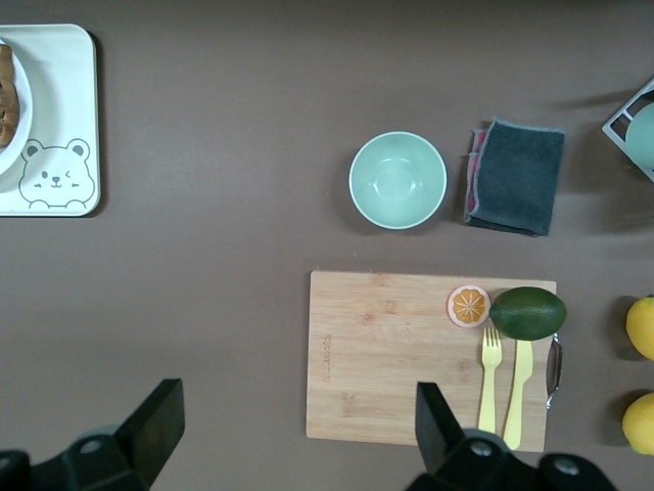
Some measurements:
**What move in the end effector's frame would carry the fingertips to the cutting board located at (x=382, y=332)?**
Right: 8.7 centimetres / down: 10.1 centimetres / forward: 36.7 centimetres.

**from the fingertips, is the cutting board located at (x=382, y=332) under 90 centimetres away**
Yep.

